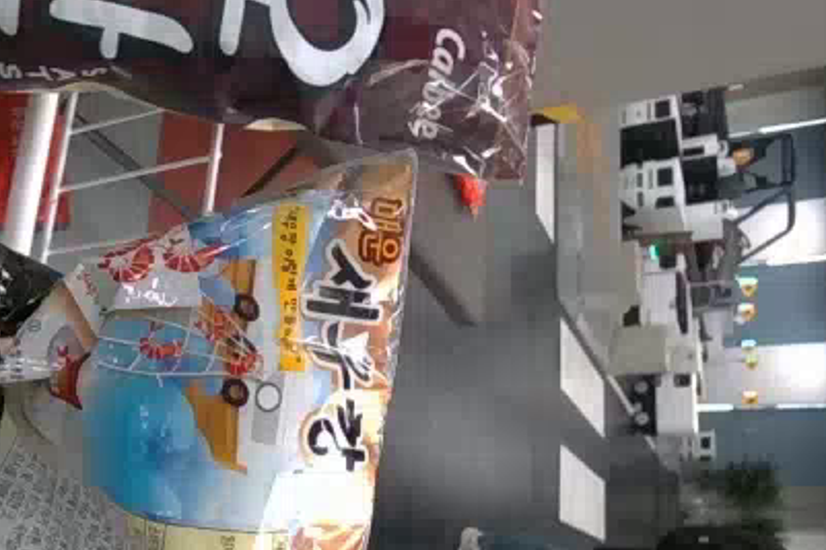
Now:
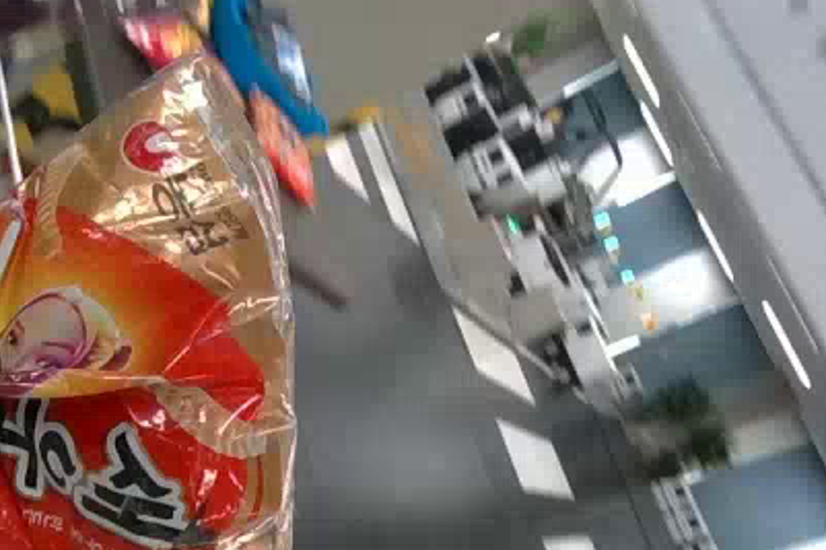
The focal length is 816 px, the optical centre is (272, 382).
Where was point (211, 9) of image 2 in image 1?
out of view
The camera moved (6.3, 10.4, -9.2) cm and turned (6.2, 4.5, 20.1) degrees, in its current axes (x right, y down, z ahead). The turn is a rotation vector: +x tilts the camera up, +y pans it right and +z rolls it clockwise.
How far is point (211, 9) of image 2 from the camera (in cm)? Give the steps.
Match in image 1: out of view, so can't triangulate
Depth ≈ 148.4 cm
